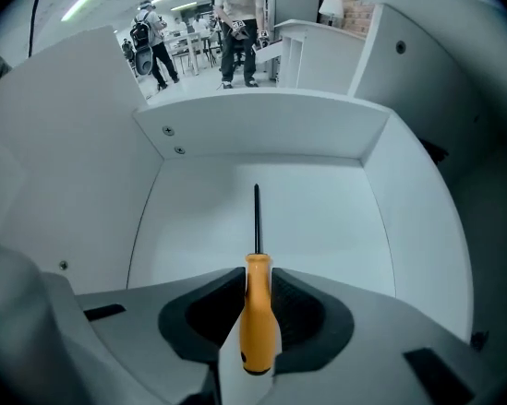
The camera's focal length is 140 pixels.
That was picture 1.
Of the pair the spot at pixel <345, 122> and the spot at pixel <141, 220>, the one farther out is the spot at pixel <141, 220>.
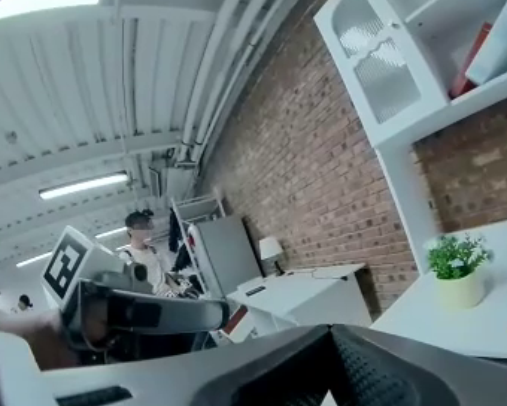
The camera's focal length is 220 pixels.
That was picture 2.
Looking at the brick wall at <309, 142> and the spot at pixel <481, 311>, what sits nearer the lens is the spot at pixel <481, 311>.
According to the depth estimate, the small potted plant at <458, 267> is 14 inches from the camera.
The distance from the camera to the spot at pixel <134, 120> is 109 inches.
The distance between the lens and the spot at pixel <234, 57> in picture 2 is 69 inches.
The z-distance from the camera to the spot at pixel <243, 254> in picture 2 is 104 inches.
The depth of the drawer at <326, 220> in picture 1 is 5 inches.
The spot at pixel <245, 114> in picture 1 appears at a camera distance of 5 inches.
